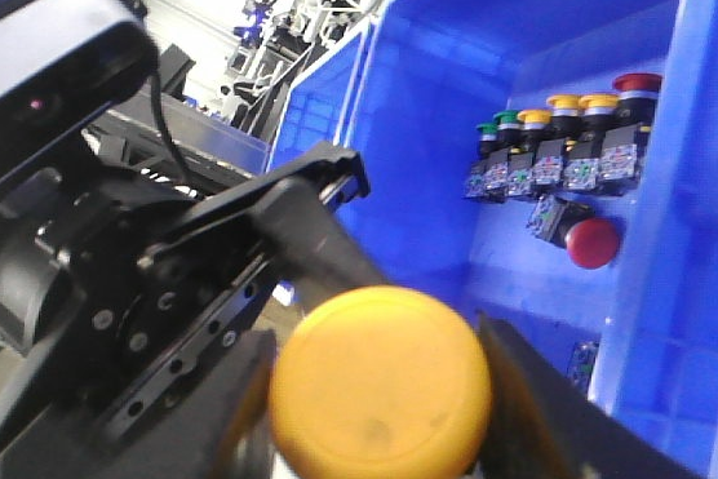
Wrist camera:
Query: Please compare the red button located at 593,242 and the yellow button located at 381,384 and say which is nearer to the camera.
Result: yellow button
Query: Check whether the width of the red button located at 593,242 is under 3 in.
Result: Yes.
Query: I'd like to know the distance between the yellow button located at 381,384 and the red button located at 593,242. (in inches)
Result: 15.4
